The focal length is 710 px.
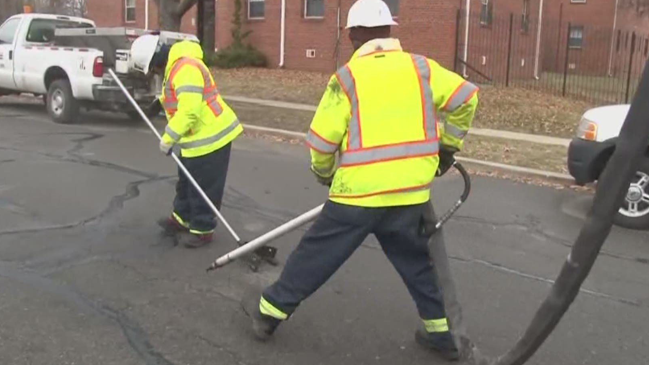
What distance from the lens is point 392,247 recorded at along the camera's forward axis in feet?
12.3

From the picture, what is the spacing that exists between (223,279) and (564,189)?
5.53m

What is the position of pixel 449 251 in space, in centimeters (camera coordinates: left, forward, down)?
(-106, 602, 58)

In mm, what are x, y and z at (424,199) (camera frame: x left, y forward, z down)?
(-511, 3630, 87)

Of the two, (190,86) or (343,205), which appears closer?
(343,205)

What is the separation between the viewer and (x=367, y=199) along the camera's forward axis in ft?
11.5

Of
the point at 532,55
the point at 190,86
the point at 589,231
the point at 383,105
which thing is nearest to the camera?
the point at 589,231

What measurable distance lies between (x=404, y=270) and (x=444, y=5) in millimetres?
19818

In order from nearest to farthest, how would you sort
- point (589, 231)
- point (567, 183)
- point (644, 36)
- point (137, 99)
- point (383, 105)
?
point (589, 231) → point (383, 105) → point (567, 183) → point (137, 99) → point (644, 36)

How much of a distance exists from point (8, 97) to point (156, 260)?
48.2ft

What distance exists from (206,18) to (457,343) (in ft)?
87.5

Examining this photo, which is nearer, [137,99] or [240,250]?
[240,250]

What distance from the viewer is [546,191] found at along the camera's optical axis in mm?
8922

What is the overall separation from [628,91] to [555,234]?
15190 millimetres

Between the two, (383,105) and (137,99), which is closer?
(383,105)

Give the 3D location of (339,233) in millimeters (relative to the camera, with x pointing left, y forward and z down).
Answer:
(-78, 3625, 260)

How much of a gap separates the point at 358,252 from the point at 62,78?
9711 mm

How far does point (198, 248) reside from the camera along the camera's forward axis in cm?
582

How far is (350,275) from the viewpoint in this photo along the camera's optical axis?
5243 mm

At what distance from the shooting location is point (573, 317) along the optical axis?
180 inches

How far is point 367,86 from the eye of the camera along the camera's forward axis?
11.3 ft

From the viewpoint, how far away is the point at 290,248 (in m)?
5.97

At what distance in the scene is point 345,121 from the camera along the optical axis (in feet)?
11.5
